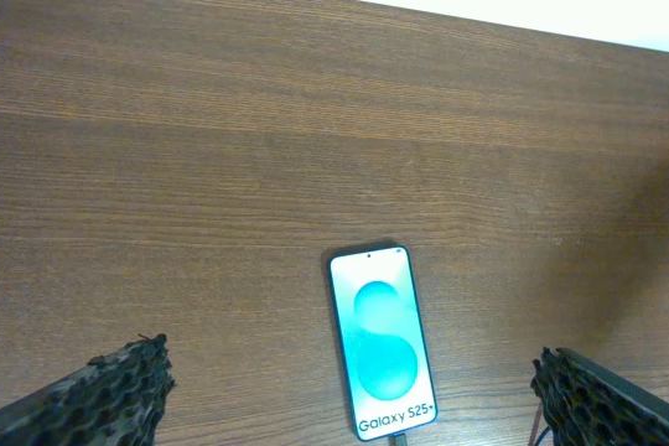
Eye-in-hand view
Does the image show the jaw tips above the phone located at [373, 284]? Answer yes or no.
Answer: no
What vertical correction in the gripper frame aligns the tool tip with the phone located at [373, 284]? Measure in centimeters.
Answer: down by 13.3
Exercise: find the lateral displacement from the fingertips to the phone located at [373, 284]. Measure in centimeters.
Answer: right by 1.1
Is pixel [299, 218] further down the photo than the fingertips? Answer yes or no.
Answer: no
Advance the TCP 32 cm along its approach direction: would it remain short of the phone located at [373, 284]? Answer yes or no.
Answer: no
